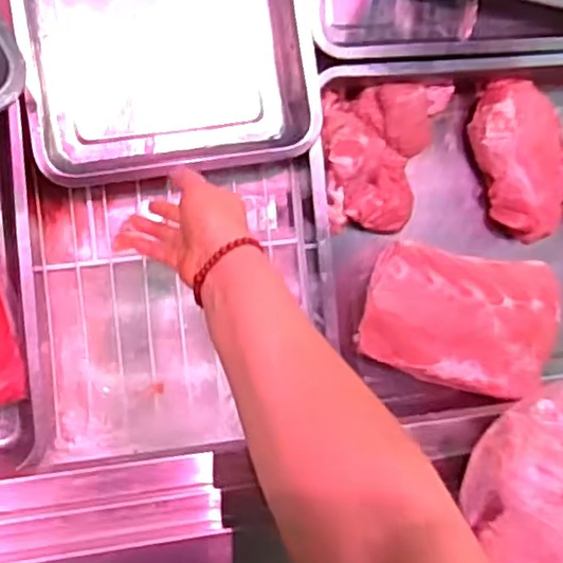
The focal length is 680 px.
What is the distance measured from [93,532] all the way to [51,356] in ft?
0.885

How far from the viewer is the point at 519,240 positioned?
2.754ft

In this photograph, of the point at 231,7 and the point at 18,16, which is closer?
the point at 18,16

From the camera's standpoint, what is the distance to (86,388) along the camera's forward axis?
0.686 m

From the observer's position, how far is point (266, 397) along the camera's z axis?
0.422m

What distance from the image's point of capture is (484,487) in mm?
484

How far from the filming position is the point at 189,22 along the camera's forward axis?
0.695 m

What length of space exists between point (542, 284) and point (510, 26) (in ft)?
0.947

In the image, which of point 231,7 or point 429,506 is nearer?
point 429,506

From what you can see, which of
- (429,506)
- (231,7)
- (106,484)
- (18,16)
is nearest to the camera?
(429,506)

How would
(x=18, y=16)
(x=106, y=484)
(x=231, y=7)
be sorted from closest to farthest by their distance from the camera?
(x=106, y=484)
(x=18, y=16)
(x=231, y=7)

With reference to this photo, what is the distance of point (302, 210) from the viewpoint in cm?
75.4

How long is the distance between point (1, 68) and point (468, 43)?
0.492 metres

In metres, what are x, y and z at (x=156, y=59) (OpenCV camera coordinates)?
(-0.133, -0.234, 0.691)

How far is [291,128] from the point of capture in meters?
0.714

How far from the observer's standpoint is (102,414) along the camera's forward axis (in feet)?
2.273

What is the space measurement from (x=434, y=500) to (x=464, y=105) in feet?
1.841

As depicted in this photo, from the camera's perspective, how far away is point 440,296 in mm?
763

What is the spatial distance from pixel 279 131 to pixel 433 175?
197mm

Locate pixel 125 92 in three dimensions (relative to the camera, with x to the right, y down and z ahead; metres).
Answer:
(-0.163, -0.197, 0.680)

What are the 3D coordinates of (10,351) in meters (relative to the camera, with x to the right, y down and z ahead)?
(-0.253, 0.066, 0.602)

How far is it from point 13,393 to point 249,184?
0.325 metres

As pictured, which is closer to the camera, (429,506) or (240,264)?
(429,506)
